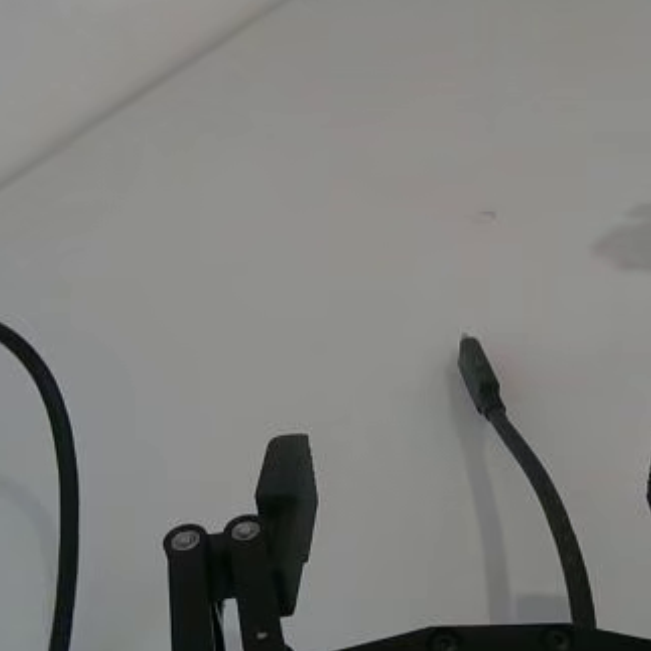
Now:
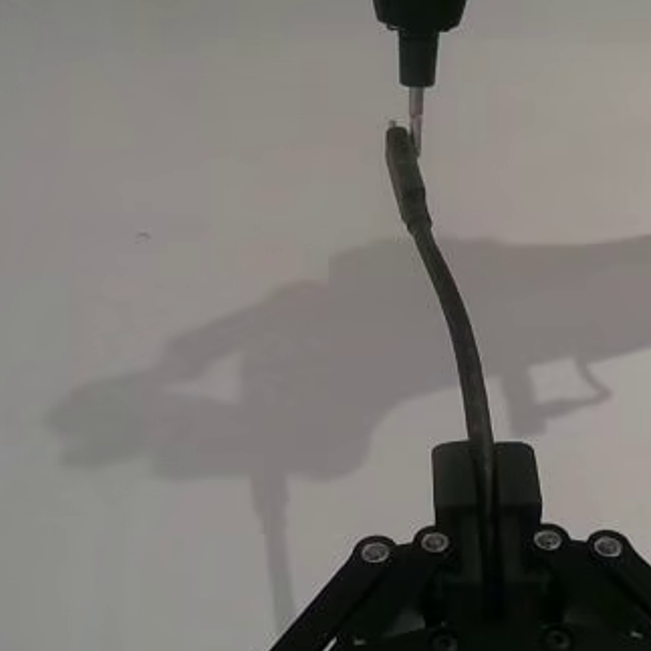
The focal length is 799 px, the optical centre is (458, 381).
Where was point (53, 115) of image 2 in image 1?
[423, 71]
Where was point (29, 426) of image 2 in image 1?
[331, 412]
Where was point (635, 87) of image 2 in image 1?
out of view
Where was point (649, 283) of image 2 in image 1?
out of view
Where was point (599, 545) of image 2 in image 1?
on the gripper
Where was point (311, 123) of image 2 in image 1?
out of view
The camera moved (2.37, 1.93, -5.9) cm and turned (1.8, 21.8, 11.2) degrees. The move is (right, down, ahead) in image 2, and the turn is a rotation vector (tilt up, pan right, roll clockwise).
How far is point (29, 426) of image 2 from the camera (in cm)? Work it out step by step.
In image 1: (331, 412)
Lens distortion: small
Without the rotation = (331, 412) rotated by (-1.8, -21.8, -11.2) degrees = (-4, 504)
Parallax in y = 504 - 426 = 78 px
Pixels from centre = 504 - 381 = 123 px
Depth = (focal length · move down - pixels from centre · move ahead) / parallax = (799 · 1.93 - 123 · (-5.9)) / 78 = (1542.07 - (-725.7)) / 78 = 2267.77 / 78 = 29.1 cm
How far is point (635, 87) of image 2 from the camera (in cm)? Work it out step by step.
In image 1: out of view, so can't triangulate
Estimated depth ≈ 45.1 cm
